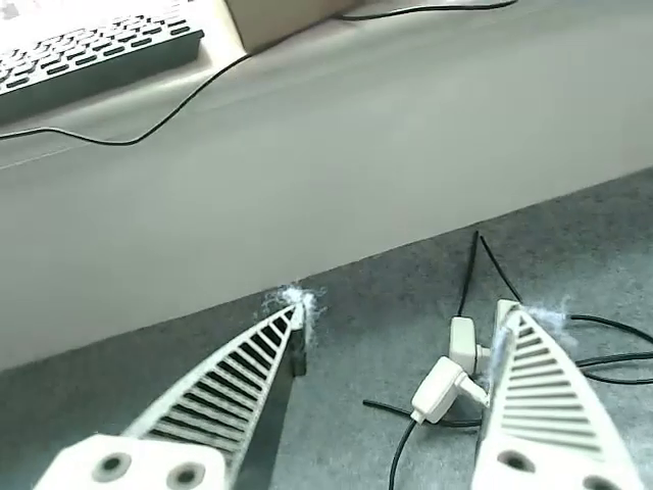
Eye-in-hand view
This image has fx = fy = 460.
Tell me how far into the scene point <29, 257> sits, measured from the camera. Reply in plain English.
That's 43.1 cm.
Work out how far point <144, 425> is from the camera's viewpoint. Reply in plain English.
Approximately 8.4 cm.
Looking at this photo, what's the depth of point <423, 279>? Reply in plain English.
Its depth is about 48.0 cm.
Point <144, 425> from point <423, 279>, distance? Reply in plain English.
I'd say 41.8 cm.
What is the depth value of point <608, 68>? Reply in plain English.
Maybe 45.1 cm.
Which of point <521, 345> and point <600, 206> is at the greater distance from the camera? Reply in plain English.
The farther one is point <600, 206>.
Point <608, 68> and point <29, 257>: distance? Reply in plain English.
That's roughly 58.3 cm.
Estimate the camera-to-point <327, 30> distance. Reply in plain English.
Roughly 32.2 cm from the viewpoint.
